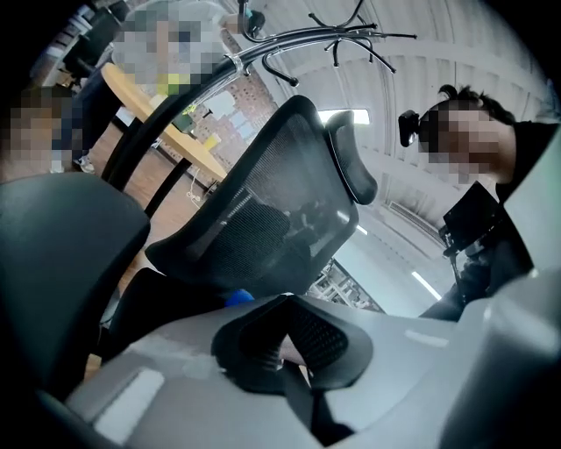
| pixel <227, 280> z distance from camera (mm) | 287 |
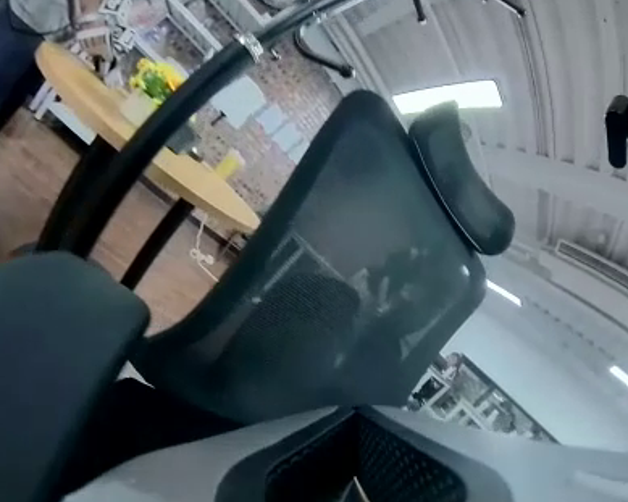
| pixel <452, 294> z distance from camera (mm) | 443 |
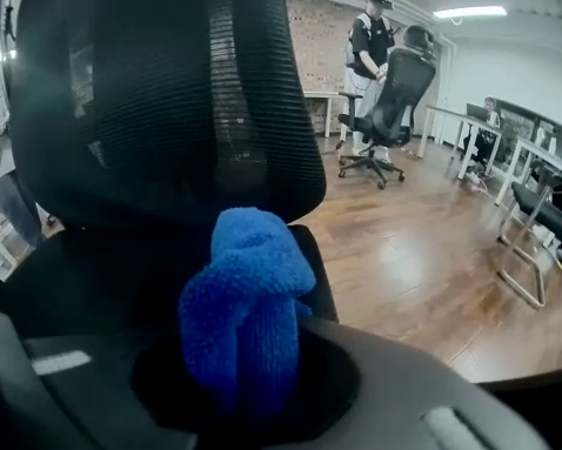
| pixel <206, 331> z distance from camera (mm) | 58 |
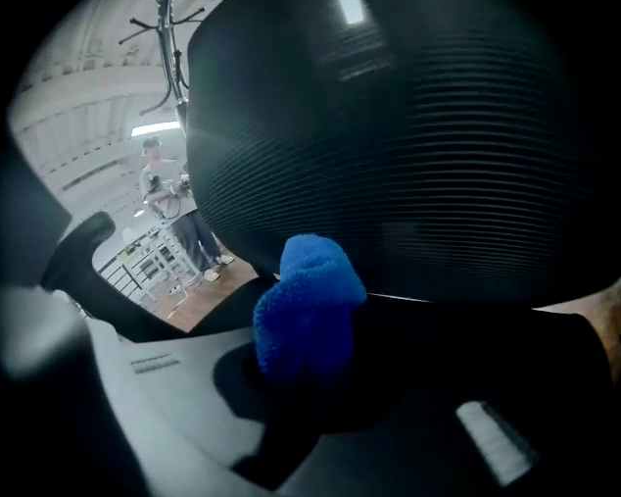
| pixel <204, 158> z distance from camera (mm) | 110 |
